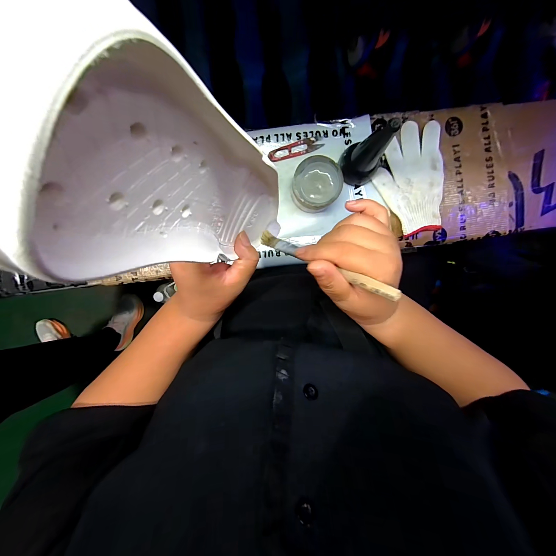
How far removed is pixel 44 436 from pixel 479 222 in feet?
2.375

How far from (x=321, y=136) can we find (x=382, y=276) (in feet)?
1.134

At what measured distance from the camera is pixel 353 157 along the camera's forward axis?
0.392 meters

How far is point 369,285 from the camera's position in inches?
7.49

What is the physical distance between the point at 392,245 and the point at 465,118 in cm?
43.6

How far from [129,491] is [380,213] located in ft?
0.944

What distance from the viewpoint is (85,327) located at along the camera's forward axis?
3.716 ft

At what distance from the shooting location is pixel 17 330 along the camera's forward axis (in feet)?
3.823

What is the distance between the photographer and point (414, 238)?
0.460m

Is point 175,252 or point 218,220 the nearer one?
point 175,252

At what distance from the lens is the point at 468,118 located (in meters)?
0.439

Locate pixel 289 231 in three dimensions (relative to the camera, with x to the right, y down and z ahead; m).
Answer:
(0.021, -0.087, 0.441)

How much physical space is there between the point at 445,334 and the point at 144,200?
1.042ft

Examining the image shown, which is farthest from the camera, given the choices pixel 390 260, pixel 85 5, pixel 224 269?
pixel 224 269

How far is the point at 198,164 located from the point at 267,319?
0.779ft

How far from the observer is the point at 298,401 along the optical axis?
17.9cm

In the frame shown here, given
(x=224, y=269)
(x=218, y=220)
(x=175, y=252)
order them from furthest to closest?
(x=224, y=269) > (x=218, y=220) > (x=175, y=252)

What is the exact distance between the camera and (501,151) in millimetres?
444

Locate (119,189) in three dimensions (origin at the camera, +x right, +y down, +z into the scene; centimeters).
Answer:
(-5.4, -3.0, 7.9)

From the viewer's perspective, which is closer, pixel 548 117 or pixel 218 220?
pixel 218 220

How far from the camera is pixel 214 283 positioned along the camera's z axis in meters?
0.221

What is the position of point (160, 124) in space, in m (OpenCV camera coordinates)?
(-0.041, -0.053, 0.080)

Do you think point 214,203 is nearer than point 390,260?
Yes
